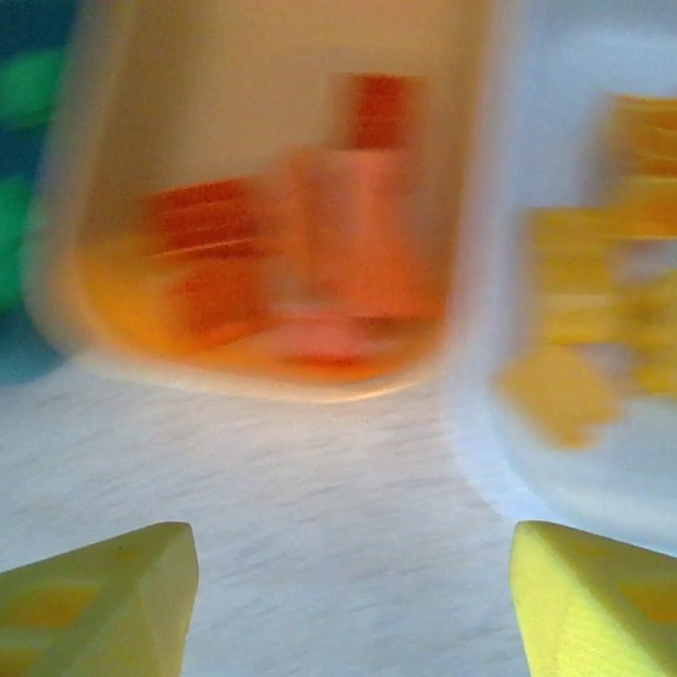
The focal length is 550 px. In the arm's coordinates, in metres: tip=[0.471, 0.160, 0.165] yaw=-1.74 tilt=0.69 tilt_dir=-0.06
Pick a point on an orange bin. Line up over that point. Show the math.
Orange bin: at (102, 325)
Spot straight below the gripper: (382, 501)
Offset right in the image ≈ -0.105 m
Offset up in the image ≈ 0.068 m
Image right, in the arm's axes = (cos(yaw), sin(yaw)) = (cos(-1.74), sin(-1.74)) = (-0.168, -0.986)
Image up, in the arm's axes = (-sin(yaw), cos(yaw)) = (0.986, -0.168)
Move = offset right × image right + offset up × image up = -0.105 × (-0.168, -0.986) + 0.068 × (0.986, -0.168) = (0.085, 0.092) m
Target = tip + move = (0.471, 0.160) + (0.085, 0.092) = (0.556, 0.252) m
Distance to move = √(0.085² + 0.092²) = 0.125 m
Lined up before the move (within 0.02 m)? 0.125 ≥ 0.02, so no
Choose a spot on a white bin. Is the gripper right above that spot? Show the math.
White bin: at (525, 467)
Spot straight below the gripper: (382, 501)
Offset right in the image ≈ 0.061 m
Offset up in the image ≈ 0.015 m
Image right, in the arm's axes = (cos(yaw), sin(yaw)) = (cos(-1.74), sin(-1.74)) = (-0.168, -0.986)
Image up, in the arm's axes = (-sin(yaw), cos(yaw)) = (0.986, -0.168)
Move = offset right × image right + offset up × image up = 0.061 × (-0.168, -0.986) + 0.015 × (0.986, -0.168) = (0.005, -0.063) m
Target = tip + move = (0.471, 0.160) + (0.005, -0.063) = (0.476, 0.097) m
Distance to move = √(0.005² + (-0.063)²) = 0.063 m
Lined up (within 0.02 m)? 0.063 ≥ 0.02, so no
